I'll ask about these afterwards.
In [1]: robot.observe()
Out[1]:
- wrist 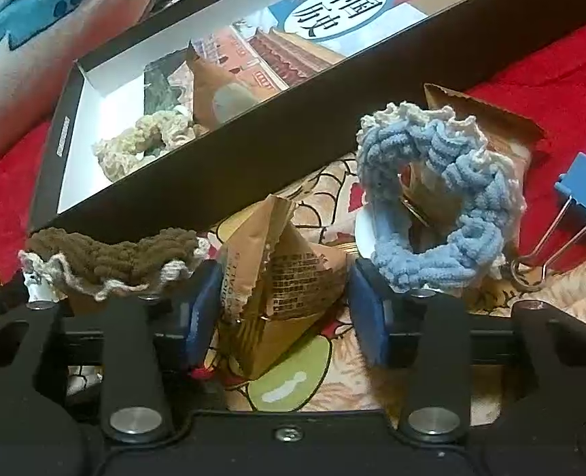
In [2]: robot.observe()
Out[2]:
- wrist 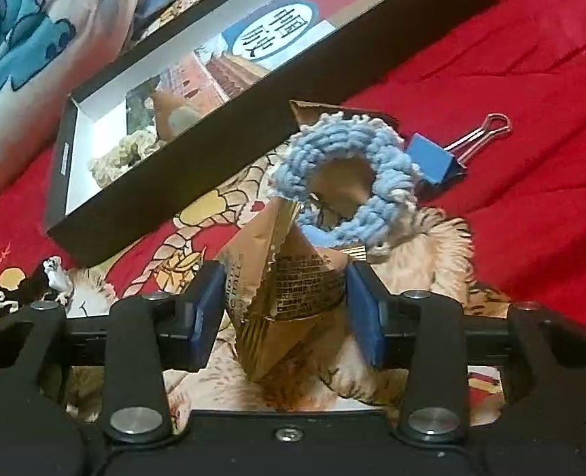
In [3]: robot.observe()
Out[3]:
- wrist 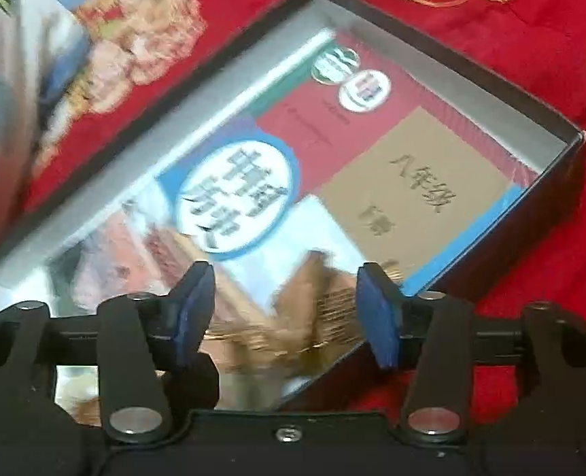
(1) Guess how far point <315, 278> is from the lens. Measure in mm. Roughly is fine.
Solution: About 184 millimeters from the camera.
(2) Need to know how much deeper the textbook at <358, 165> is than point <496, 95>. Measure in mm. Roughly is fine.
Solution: Just about 46 millimeters.
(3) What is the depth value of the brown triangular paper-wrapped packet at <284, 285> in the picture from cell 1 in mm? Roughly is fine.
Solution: I'd estimate 135 millimeters.
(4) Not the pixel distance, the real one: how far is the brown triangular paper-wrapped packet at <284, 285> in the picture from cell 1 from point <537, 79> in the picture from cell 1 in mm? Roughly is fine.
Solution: Close to 149 millimeters.
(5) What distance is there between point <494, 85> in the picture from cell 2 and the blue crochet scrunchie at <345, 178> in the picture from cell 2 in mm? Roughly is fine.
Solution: It comes to 95 millimeters.
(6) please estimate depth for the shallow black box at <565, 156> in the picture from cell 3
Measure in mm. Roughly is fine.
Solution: 167 millimeters, roughly.
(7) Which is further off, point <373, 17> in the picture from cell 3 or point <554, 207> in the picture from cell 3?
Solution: Looks like point <373, 17> in the picture from cell 3.
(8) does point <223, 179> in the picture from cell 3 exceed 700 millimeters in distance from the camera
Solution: no
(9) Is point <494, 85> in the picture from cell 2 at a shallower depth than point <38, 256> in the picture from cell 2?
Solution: yes
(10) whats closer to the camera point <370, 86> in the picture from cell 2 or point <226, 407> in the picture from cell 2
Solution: It looks like point <226, 407> in the picture from cell 2 is nearer.
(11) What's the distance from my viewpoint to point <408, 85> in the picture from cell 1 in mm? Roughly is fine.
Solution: 201 millimeters or so.
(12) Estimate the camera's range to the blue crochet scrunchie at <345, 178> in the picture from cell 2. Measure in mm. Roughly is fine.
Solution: That's 212 millimeters.
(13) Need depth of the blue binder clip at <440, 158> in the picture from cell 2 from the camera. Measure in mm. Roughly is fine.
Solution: Looks like 200 millimeters.
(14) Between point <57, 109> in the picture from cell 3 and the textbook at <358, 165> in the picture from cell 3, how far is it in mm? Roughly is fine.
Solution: I get 357 millimeters.
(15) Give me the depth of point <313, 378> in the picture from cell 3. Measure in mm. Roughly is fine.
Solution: It's roughly 174 millimeters from the lens.
